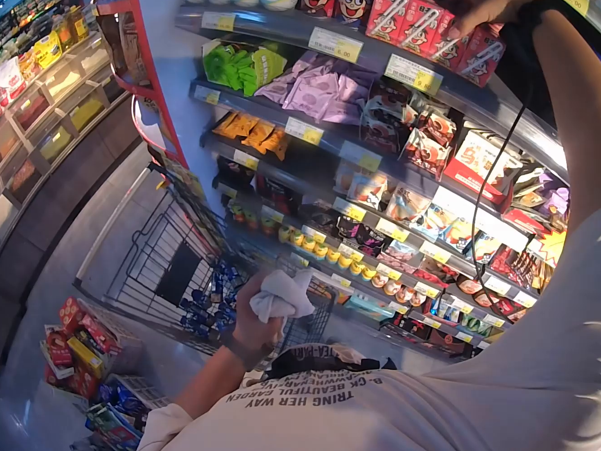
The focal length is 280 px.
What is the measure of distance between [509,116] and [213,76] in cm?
64.2

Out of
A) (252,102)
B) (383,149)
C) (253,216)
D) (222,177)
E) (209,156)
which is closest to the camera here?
(383,149)

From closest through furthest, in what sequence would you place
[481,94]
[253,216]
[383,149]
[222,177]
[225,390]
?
[481,94] < [225,390] < [383,149] < [222,177] < [253,216]

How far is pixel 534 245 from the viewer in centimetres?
44.9

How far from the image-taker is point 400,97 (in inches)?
21.23

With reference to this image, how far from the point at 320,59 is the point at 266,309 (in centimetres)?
52.5

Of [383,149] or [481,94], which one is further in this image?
[383,149]

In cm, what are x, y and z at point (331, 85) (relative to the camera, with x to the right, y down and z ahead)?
(6.5, -30.2, 54.3)

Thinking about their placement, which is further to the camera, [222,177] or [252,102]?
[222,177]

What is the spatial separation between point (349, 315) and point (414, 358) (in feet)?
1.651

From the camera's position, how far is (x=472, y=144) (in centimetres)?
45.1

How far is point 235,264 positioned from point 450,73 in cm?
111.8

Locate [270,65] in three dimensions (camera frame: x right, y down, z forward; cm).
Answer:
(-7.3, -36.5, 56.0)

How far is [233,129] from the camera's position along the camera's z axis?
0.737 metres

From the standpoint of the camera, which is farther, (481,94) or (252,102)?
(252,102)

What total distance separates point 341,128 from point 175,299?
863 mm

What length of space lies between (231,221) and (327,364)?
3.054 ft

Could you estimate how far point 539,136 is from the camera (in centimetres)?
29.1

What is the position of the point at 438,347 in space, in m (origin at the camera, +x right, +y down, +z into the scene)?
(0.725, 0.662, 1.249)

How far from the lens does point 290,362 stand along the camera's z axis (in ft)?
1.349

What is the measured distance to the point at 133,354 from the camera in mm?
1217

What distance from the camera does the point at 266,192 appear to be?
2.926 ft

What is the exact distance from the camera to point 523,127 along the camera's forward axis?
0.301 meters
